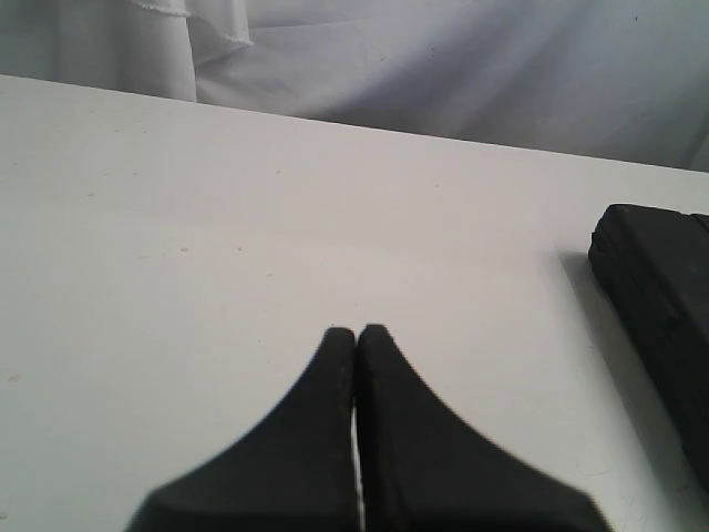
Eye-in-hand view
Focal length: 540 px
Q: Point to the case.
A: (x=659, y=298)
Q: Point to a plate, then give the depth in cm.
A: plate not visible
Q: Quick one: depth of the spot at (x=182, y=172) in cm?
A: 52.5
